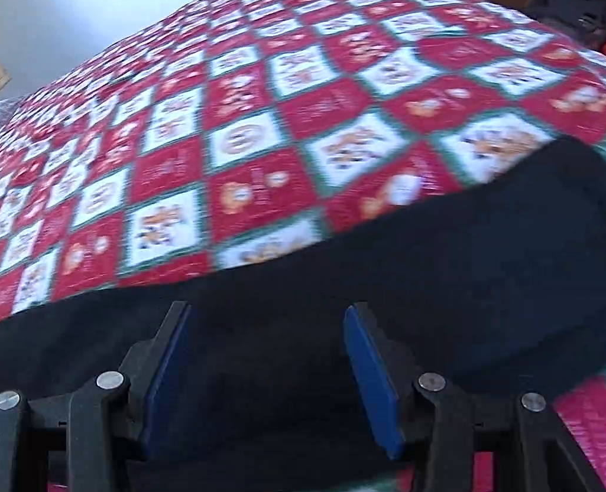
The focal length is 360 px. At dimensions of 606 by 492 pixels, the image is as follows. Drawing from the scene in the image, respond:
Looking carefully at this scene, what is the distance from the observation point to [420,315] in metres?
0.173

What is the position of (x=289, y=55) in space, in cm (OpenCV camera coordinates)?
(-1.6, -28.7, 49.7)

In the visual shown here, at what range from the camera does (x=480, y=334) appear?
0.149m

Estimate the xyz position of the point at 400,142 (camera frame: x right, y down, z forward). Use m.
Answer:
(0.082, -0.084, 0.284)

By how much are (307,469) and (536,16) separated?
90.95 inches

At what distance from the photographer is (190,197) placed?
1.116ft

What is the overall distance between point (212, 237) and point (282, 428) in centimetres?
17.3

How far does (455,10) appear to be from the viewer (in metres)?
0.461

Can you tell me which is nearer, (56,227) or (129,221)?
(129,221)

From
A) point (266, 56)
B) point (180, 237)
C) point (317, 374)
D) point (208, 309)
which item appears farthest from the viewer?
point (266, 56)

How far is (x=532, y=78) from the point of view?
0.894 ft

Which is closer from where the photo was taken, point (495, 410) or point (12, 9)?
point (495, 410)

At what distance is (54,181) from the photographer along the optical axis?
50.5 centimetres

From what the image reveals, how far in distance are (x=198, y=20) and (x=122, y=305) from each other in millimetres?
945

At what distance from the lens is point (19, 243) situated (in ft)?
1.353

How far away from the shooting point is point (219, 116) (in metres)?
0.436

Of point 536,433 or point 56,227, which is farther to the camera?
point 56,227

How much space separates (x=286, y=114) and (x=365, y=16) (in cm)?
30.3

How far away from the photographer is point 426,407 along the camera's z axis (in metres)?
0.073

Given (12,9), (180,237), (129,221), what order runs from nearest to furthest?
(180,237) < (129,221) < (12,9)

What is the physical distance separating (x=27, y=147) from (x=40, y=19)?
189.9 cm

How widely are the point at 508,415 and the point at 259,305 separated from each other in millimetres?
176

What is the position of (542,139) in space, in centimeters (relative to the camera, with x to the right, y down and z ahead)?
(17.6, -7.2, 21.3)
